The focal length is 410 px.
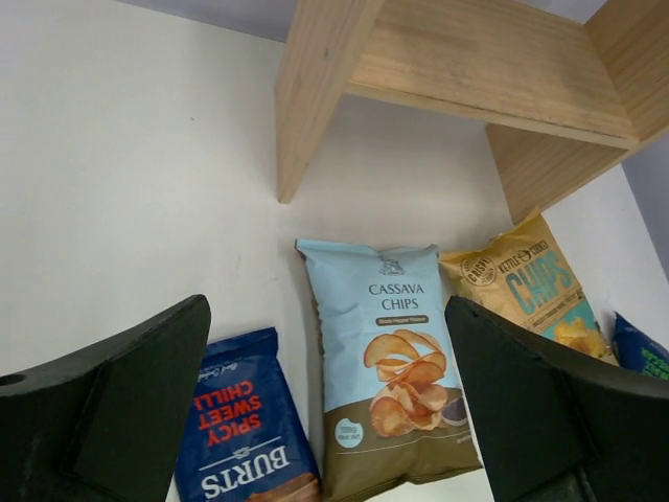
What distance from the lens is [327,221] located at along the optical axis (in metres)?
0.541

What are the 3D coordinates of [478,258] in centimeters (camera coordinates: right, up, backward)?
(17.7, -0.5, -50.8)

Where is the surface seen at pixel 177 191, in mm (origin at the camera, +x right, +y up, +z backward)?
(-191, 75, -487)

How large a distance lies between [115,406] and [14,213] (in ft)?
1.469

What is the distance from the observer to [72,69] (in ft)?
1.658

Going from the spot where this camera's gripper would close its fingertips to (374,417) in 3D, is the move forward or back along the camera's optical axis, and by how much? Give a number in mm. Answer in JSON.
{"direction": "forward", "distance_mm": 241}

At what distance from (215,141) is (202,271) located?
182mm

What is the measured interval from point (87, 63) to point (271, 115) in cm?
23.9

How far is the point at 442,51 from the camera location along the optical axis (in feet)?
1.352

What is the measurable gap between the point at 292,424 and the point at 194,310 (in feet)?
1.023

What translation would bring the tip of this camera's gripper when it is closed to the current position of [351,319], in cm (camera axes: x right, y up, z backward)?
(1.8, -4.6, -26.5)

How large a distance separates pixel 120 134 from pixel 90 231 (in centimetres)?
13.4

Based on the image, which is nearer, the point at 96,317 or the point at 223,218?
the point at 96,317

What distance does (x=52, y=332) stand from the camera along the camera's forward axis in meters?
0.388

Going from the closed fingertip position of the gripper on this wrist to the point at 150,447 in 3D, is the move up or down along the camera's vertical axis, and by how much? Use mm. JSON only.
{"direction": "down", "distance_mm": 28}

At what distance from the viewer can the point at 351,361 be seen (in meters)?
0.402

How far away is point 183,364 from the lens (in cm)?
12.2

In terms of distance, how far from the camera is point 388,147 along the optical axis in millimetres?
632

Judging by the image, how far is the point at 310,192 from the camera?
1.804 ft

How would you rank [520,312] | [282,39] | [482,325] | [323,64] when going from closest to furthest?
[482,325]
[323,64]
[520,312]
[282,39]

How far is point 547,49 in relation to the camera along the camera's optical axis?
1.595ft

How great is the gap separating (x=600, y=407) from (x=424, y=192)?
22.58 inches

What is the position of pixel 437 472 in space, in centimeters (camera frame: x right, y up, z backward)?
(10.6, -22.7, -42.2)

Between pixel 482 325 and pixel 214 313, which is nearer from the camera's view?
pixel 482 325

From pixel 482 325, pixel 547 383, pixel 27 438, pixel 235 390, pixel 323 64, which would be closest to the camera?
pixel 27 438

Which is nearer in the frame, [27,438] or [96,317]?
[27,438]

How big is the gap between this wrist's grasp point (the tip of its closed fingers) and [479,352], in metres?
0.054
